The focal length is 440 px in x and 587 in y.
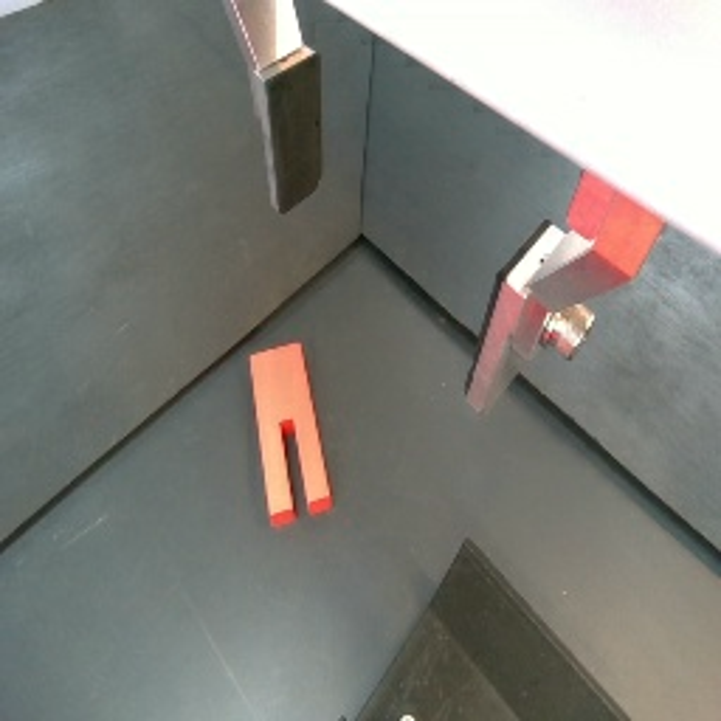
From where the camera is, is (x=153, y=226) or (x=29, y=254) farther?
(x=153, y=226)

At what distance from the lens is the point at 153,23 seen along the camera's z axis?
31.2 cm

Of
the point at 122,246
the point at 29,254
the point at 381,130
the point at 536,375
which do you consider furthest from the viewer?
the point at 381,130

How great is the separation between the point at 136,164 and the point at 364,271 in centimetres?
19.2

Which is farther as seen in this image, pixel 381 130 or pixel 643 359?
pixel 381 130

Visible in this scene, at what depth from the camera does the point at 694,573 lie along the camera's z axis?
0.28 meters

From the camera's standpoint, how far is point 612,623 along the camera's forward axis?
0.26 meters

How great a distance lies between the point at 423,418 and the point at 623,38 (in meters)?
0.28

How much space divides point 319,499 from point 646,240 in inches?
9.11

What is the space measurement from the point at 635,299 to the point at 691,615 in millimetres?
152

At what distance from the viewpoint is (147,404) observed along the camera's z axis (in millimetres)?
319

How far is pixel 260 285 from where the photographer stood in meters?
0.36

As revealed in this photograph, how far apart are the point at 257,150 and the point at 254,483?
0.20 metres

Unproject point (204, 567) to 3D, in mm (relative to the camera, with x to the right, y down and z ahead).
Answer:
(-94, 97, 278)

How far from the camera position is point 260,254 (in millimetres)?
359

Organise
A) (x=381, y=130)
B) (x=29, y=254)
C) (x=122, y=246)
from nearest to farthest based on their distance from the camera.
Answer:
(x=29, y=254) < (x=122, y=246) < (x=381, y=130)

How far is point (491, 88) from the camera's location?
75 mm

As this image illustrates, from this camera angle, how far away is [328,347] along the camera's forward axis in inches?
14.18

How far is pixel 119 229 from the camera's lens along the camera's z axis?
305 millimetres

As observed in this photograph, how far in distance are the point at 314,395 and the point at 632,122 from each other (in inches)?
11.34

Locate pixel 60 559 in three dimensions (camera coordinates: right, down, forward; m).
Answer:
(-0.187, 0.094, 0.280)

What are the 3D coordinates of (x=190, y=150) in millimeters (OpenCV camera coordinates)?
(-121, -119, 328)
